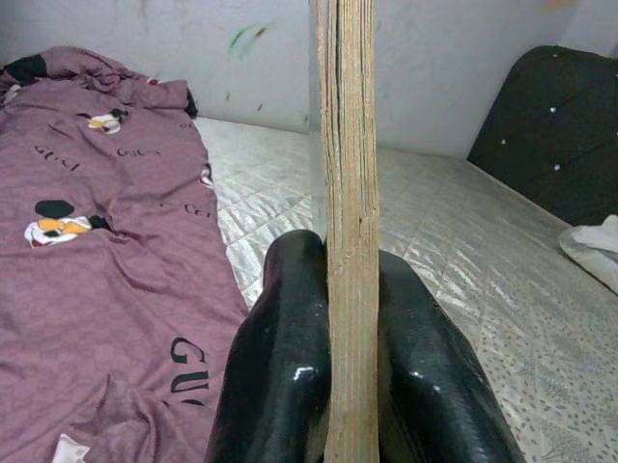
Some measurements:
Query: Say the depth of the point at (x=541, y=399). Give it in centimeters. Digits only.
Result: 61.0
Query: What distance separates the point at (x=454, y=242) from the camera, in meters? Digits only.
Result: 1.036
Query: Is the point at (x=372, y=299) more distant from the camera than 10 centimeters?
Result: nope
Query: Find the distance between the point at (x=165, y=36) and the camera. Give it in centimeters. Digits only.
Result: 119.5
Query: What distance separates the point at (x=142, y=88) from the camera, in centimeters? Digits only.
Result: 115.7
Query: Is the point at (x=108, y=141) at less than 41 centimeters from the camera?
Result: nope
